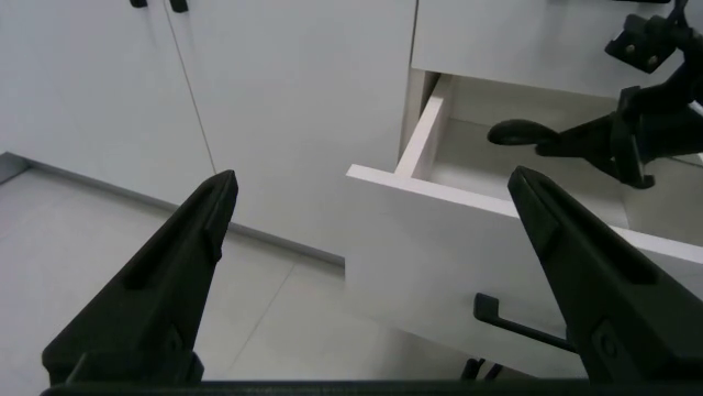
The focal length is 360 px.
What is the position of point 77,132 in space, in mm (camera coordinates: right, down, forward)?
(-633, -166, 819)

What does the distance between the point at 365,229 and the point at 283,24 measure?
0.33 m

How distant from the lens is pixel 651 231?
45.3 centimetres

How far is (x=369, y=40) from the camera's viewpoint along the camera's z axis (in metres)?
0.47

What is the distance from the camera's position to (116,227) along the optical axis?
3.036 feet

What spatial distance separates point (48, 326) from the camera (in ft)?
2.47

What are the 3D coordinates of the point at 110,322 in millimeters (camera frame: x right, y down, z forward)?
(-47, 23, 70)

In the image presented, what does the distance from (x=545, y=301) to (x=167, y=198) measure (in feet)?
2.69

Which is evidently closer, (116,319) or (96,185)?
(116,319)

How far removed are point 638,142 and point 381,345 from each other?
0.56 meters

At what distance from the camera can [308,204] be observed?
0.69 metres

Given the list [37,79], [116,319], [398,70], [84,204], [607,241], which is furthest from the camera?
[84,204]

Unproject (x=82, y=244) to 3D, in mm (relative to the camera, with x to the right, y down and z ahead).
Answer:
(-675, 101, 892)

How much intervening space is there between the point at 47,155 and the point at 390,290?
103.0cm

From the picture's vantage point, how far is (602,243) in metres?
0.09

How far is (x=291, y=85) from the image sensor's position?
1.789ft

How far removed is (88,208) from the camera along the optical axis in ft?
3.18

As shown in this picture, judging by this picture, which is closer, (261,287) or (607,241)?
(607,241)

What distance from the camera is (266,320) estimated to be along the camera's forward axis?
753 millimetres

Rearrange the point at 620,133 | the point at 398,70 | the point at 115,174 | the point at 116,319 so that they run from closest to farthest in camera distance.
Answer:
1. the point at 116,319
2. the point at 620,133
3. the point at 398,70
4. the point at 115,174

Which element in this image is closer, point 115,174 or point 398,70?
point 398,70

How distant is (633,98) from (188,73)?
1.997 feet

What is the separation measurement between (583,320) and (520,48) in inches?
16.04
